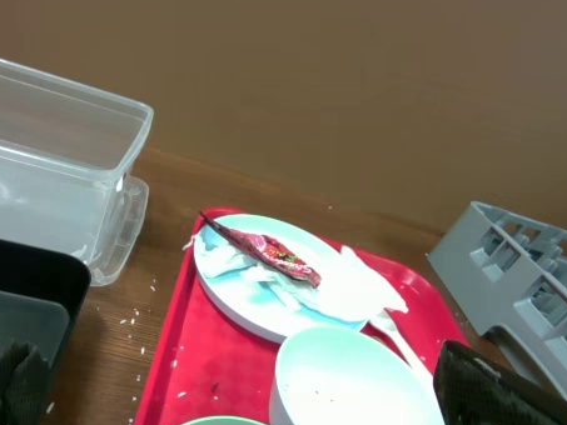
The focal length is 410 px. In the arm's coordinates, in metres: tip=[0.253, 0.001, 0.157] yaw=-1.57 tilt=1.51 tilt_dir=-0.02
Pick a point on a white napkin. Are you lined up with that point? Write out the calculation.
White napkin: at (359, 286)
Where the gripper would land if it went straight down: below the image
Error right in the image ≈ 0.174 m
Error up in the image ≈ 0.259 m
Image right, in the arm's axes = (cos(yaw), sin(yaw)) = (cos(-1.57), sin(-1.57)) = (0.001, -1.000)
Image up, in the arm's axes = (-sin(yaw), cos(yaw)) = (1.000, 0.001)
Move = error right × image right + error up × image up = 0.174 × (0.001, -1.000) + 0.259 × (1.000, 0.001) = (0.259, -0.174) m
Goal = tip + move = (0.253, 0.001) + (0.259, -0.174) = (0.512, -0.173) m
Length of the move = √(0.259² + (-0.174)²) = 0.312 m
Lined up (within 0.02 m)? 0.312 ≥ 0.02, so no
